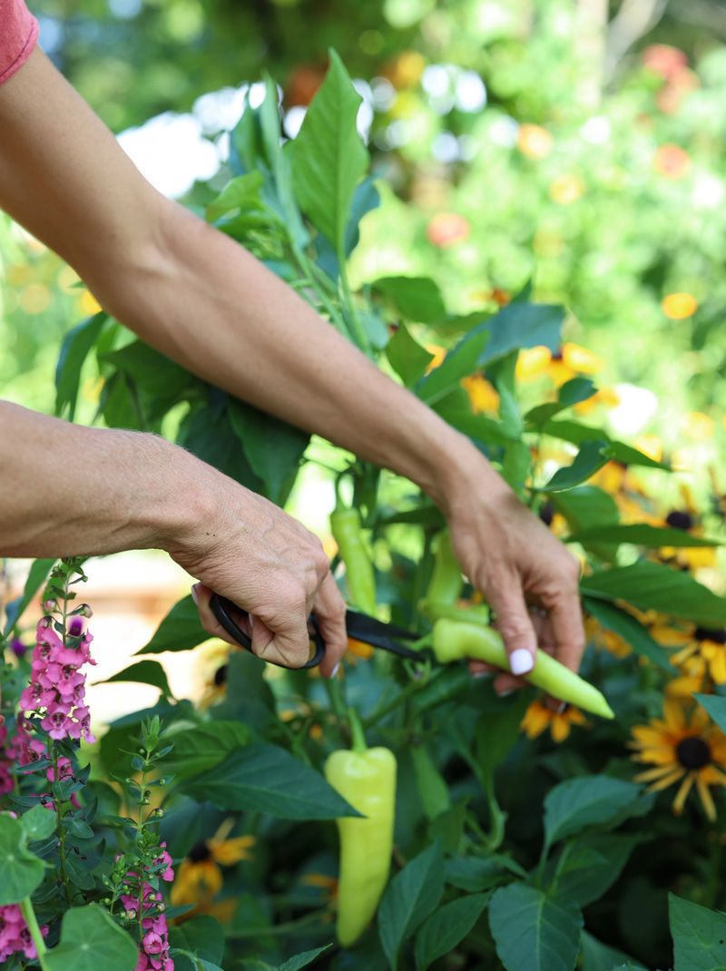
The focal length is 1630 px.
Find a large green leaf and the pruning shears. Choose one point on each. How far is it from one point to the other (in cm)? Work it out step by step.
Large green leaf: at (329, 155), depth ≈ 112.8 cm
Pruning shears: at (353, 630), depth ≈ 107.5 cm
Difference across the image ≈ 32.5 cm
Depth difference = 112.8 − 107.5 = 5.3 cm
Total distance = √(difference across the image² + depth difference²) = √(32.5² + 5.3²) = 32.9 cm
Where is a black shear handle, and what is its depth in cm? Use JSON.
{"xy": [245, 639], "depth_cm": 97.3}
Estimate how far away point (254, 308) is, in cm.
109.9
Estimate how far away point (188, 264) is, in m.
1.107
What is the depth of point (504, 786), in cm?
126.5
